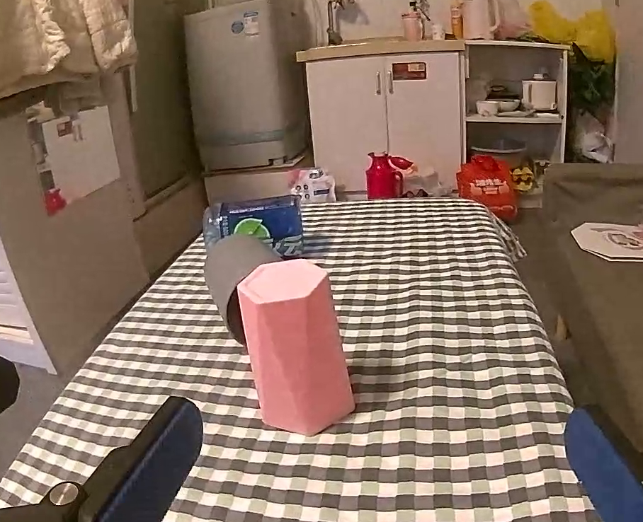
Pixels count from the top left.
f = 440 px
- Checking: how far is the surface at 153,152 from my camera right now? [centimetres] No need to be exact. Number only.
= 181
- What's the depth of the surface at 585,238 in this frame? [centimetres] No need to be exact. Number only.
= 89
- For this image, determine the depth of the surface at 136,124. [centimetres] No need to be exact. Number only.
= 167
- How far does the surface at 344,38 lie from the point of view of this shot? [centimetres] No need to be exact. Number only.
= 214
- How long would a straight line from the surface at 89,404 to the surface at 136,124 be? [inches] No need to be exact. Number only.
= 65
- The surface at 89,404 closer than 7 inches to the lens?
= no
